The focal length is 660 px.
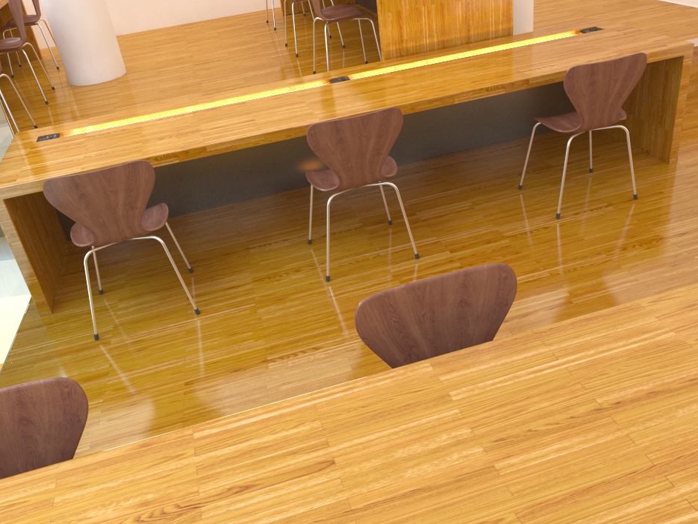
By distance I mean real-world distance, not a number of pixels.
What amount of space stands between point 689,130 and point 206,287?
2.83 metres

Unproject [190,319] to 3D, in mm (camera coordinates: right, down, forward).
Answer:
(-653, 234, 2699)

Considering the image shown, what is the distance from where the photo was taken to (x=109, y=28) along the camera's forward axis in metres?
4.79

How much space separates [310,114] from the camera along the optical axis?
287 centimetres

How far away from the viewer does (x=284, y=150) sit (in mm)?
3563

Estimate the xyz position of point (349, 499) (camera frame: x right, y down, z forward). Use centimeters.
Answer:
(0, 40, 110)

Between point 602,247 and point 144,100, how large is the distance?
118 inches

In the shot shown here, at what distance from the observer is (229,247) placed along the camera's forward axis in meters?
3.19

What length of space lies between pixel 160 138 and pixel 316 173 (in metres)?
0.69

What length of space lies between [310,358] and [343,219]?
3.56ft

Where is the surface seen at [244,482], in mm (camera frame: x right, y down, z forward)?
(-184, 386, 1155)

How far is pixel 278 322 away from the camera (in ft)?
8.55

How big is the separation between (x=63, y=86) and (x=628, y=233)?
13.4 feet

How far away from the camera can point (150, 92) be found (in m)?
4.43

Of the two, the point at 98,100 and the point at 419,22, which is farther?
the point at 98,100

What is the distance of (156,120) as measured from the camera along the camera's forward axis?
10.1 ft

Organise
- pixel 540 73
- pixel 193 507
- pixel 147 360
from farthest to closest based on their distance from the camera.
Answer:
1. pixel 540 73
2. pixel 147 360
3. pixel 193 507

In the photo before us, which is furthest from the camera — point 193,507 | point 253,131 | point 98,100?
point 98,100

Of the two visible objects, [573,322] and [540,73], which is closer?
[573,322]

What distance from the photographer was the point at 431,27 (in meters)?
3.52

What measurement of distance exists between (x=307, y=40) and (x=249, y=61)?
618 mm

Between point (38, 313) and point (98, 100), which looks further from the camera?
point (98, 100)

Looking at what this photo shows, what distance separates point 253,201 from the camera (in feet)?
11.9
